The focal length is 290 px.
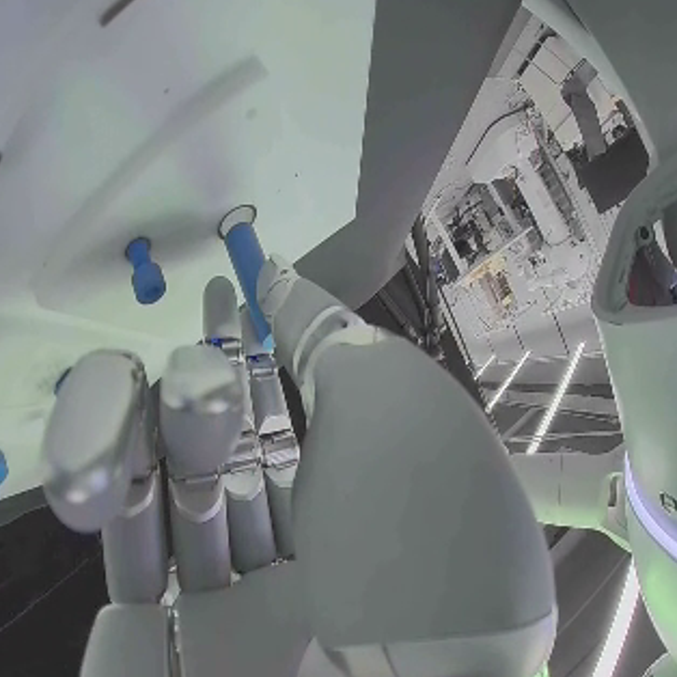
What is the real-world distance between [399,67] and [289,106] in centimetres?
6.5

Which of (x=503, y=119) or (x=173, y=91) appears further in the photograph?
(x=503, y=119)

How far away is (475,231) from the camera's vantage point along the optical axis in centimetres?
298.1

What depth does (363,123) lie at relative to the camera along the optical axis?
0.151 metres

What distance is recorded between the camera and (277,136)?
11.8 centimetres

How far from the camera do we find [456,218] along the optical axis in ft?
9.994

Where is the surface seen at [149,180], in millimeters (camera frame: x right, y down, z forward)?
(-68, -49, 88)

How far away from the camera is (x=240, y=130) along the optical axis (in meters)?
0.101

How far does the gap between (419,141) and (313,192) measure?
0.099 metres

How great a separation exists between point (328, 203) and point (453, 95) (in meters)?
0.114

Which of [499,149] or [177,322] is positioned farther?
[499,149]

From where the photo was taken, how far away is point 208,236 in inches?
5.39

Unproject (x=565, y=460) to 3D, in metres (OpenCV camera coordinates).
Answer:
(0.352, 0.138, 0.351)

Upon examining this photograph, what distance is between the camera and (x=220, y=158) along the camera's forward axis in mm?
106

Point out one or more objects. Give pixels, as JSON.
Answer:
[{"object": "board", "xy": [35, 128]}]

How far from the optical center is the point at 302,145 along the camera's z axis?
134mm

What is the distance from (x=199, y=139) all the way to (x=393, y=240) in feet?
1.117

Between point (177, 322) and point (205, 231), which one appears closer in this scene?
point (205, 231)
